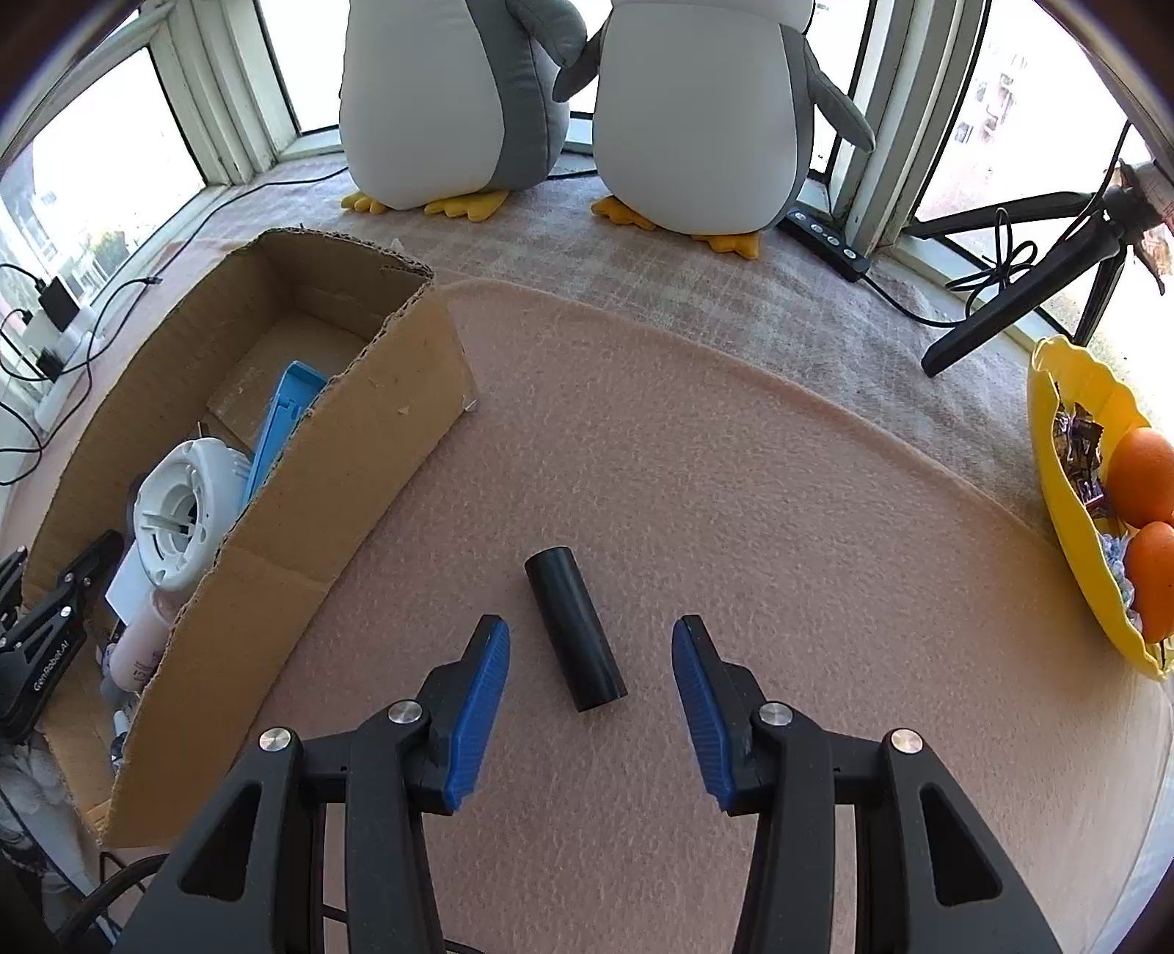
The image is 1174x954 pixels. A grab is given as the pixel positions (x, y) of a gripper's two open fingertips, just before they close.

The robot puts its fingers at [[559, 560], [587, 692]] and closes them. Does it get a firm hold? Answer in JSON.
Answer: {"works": false, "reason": "too_narrow"}

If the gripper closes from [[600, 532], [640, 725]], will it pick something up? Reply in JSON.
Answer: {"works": false, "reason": "slips"}

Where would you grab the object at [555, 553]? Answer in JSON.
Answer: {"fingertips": [[518, 649], [629, 608]]}

